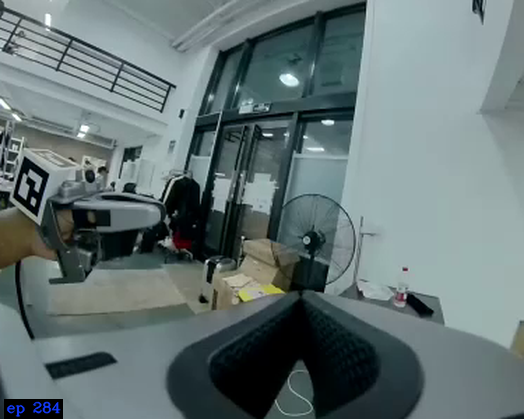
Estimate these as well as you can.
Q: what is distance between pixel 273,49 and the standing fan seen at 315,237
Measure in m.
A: approximately 3.52 m
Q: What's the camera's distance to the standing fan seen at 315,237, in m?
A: approximately 1.70 m
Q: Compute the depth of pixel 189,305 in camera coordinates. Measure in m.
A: approximately 2.24 m
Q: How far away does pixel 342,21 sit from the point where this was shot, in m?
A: approximately 2.39 m
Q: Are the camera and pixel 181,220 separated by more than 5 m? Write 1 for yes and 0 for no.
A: 0
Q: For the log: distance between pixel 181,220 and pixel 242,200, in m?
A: approximately 1.03 m
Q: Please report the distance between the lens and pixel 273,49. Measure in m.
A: approximately 3.27 m
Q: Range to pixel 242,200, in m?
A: approximately 3.14 m
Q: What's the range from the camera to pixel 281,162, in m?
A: approximately 2.68 m
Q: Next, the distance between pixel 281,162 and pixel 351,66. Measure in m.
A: approximately 1.61 m
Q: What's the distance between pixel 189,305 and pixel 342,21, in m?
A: approximately 4.38 m
